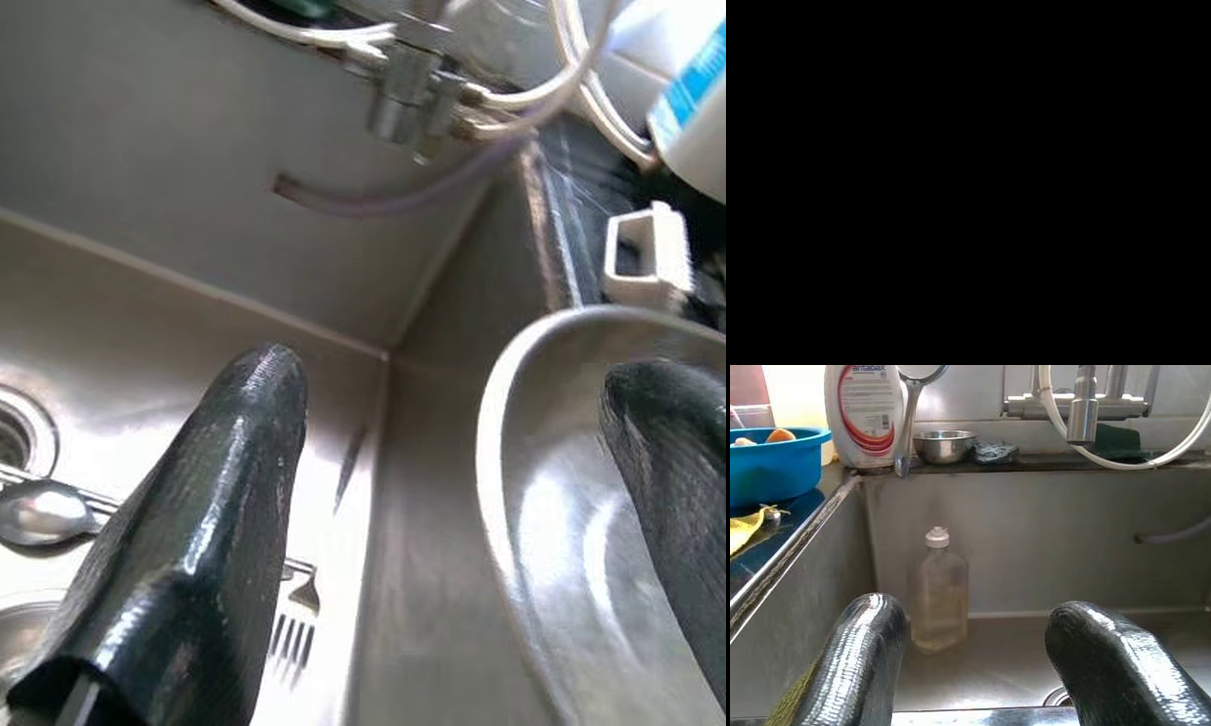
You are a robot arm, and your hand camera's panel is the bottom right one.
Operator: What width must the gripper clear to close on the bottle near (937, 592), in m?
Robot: roughly 0.077 m
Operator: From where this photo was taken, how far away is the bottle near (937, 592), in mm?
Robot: 509 mm or so.
